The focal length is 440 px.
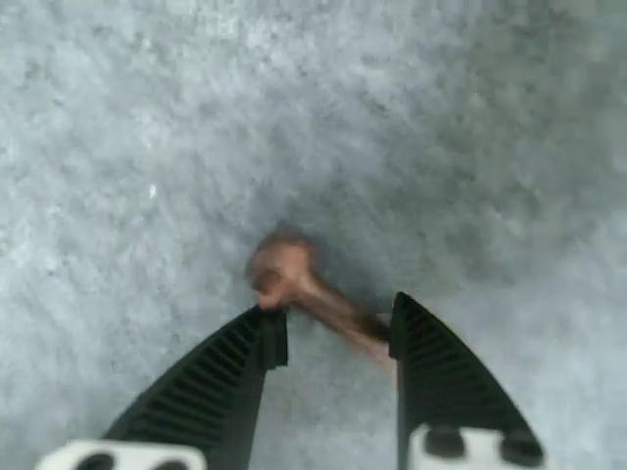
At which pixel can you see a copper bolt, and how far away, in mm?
[313, 295], 114 mm

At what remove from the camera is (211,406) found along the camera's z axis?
85mm

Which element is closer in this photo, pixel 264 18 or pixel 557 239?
pixel 264 18

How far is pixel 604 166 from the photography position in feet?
0.381

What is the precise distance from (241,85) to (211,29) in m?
0.013

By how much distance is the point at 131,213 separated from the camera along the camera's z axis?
114mm

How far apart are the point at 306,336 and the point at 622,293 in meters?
0.095

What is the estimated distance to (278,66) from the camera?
4.04 inches

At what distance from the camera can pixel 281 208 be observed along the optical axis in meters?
0.116

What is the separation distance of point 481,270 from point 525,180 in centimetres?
2.7

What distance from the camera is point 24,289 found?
12.1 cm

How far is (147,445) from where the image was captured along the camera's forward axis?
72 mm

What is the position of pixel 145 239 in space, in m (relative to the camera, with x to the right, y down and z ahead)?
(-0.044, 0.001, 0.117)

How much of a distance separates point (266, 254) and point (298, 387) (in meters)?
0.050

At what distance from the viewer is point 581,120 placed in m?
0.111

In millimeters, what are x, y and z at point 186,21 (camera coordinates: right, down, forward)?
(-28, -47, 98)

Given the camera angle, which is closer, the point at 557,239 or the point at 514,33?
the point at 514,33
